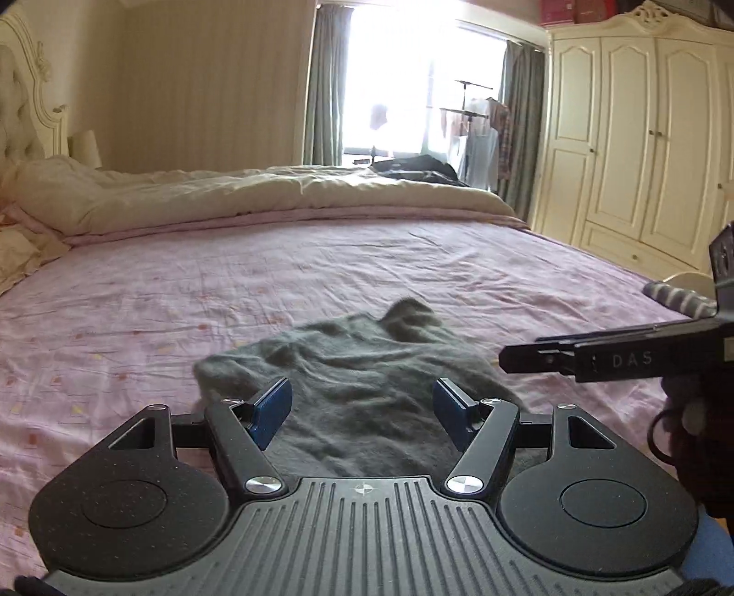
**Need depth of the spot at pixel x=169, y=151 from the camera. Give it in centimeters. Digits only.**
192.8

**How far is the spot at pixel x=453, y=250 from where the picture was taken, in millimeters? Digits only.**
673

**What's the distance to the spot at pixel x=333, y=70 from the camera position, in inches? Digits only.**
85.5

